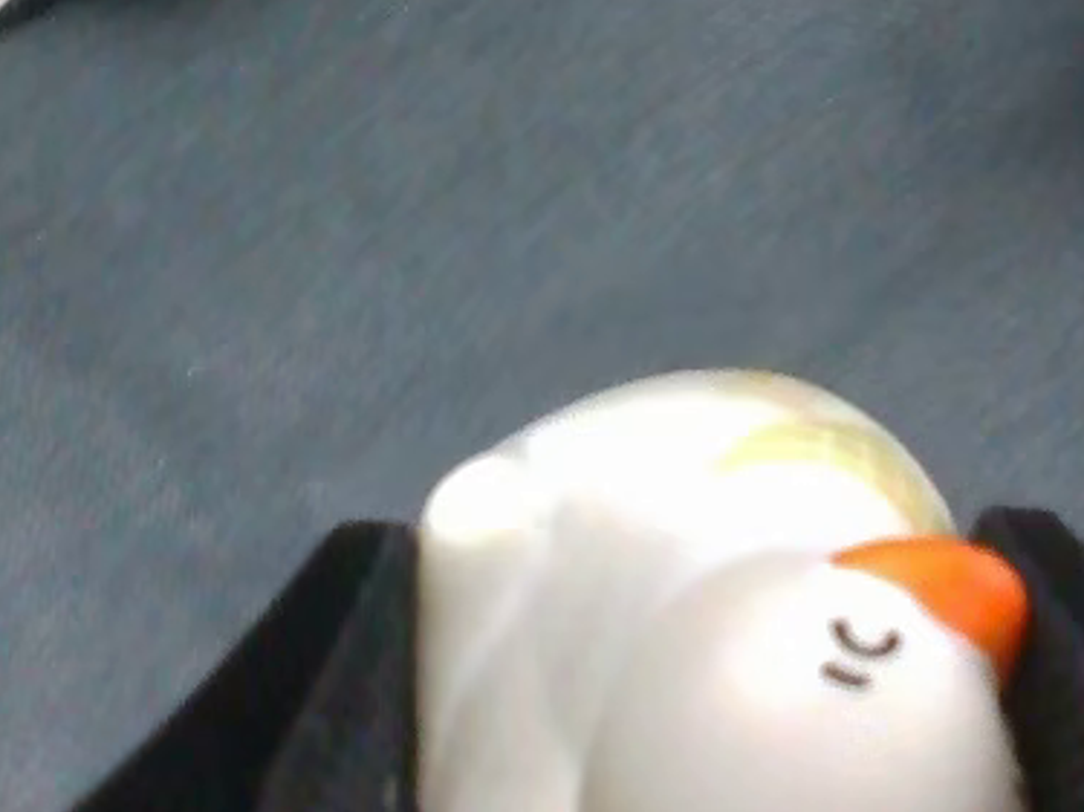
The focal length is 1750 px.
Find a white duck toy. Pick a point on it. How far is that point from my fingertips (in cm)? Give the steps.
Where the fingertips would meet: pixel (674, 643), depth ≈ 12.4 cm
White duck toy: pixel (715, 651), depth ≈ 10.0 cm
Forward = object depth - fingertip depth = 10.0 - 12.4 = -2.4 cm
Right of the fingertips ≈ 0.2 cm
Down from the fingertips ≈ -0.5 cm
Distance = √(forward² + right² + down²) = √((-2.4)² + 0.2² + (-0.5)²) = 2.5 cm
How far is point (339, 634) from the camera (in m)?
0.10
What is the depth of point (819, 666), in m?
0.10
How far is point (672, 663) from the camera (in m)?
0.10
